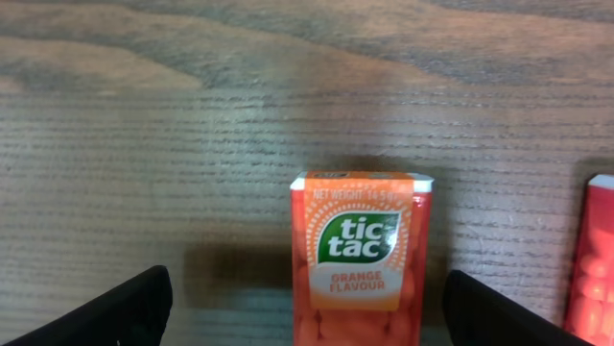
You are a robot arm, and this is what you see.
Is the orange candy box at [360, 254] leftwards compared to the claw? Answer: no
